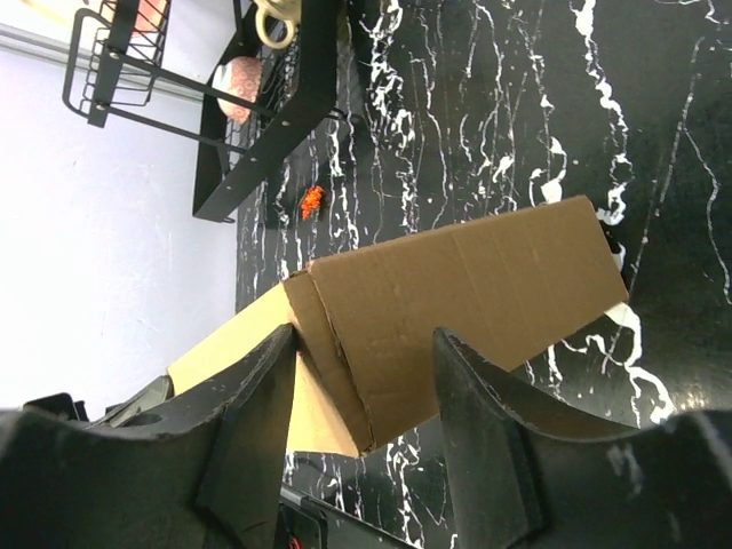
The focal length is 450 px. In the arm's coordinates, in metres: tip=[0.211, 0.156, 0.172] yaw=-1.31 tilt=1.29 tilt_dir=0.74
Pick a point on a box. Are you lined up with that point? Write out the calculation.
Box: pixel (515, 280)
Going straight down, the gripper lands at: (365, 337)
Error right in the picture ≈ 0.002 m
Error up in the picture ≈ 0.024 m
Picture right, in the arm's axes = (cos(yaw), sin(yaw)) = (cos(-1.31), sin(-1.31)) = (0.258, -0.966)
Picture up, in the arm's axes = (-sin(yaw), cos(yaw)) = (0.966, 0.258)
Move = error right × picture right + error up × picture up = 0.002 × (0.258, -0.966) + 0.024 × (0.966, 0.258) = (0.024, 0.004) m
Target = tip + move = (0.211, 0.156) + (0.024, 0.004) = (0.235, 0.160) m
Length of the move = √(0.024² + 0.004²) = 0.024 m
Lined up (within 0.02 m)? 0.024 ≥ 0.02, so no
